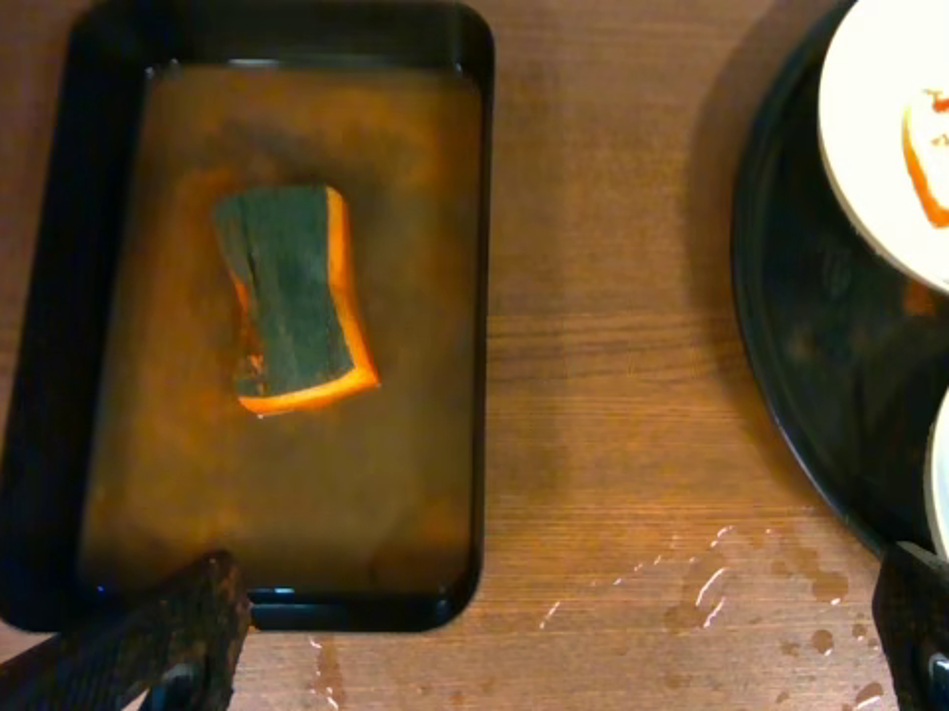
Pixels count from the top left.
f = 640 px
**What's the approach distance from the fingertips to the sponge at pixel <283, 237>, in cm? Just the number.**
20

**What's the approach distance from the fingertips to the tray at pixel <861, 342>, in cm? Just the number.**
21

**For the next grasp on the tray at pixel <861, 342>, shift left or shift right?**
right

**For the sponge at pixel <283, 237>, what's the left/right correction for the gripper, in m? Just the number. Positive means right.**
-0.12

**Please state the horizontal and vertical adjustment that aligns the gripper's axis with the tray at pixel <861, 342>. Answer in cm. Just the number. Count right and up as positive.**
14, -6

